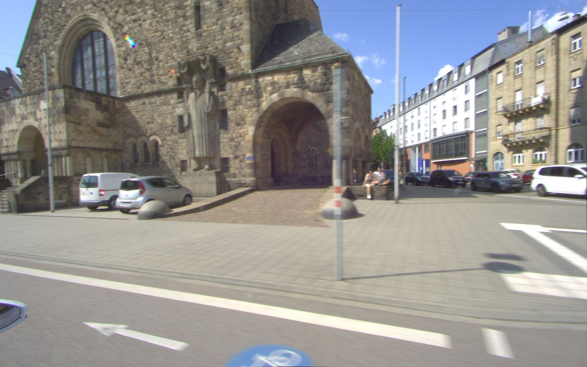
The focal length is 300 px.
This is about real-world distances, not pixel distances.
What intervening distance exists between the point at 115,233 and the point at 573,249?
36.8 ft

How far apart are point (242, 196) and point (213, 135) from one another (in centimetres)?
446

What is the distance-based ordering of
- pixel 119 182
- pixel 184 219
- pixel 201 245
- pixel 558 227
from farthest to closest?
pixel 119 182, pixel 184 219, pixel 558 227, pixel 201 245

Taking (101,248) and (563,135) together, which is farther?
(563,135)

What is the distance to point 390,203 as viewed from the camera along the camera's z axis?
43.4 feet

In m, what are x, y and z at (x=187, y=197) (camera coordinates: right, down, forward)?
(-5.42, 0.42, 15.25)

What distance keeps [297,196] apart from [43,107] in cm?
1666

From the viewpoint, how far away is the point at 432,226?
26.9 feet

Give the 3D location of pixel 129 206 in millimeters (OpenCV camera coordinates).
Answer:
(-7071, 711, 12896)

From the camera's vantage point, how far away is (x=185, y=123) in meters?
17.8

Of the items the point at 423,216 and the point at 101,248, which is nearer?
the point at 101,248

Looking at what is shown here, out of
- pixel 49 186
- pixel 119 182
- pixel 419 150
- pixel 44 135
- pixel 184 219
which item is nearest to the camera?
pixel 184 219

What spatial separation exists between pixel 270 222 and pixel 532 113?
1568 inches

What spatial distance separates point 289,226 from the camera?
8966mm

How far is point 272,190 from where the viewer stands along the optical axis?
17.8 m

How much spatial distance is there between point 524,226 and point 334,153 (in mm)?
8366

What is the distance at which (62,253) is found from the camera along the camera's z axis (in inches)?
268

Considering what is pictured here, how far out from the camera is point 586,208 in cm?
1120

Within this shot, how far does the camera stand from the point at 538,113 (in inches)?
1376

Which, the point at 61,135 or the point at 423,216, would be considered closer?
the point at 423,216

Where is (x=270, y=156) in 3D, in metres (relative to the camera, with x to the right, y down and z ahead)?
(-1.45, -1.94, 18.65)

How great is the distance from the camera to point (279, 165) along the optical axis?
834 inches

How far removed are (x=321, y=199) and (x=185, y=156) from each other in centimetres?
987
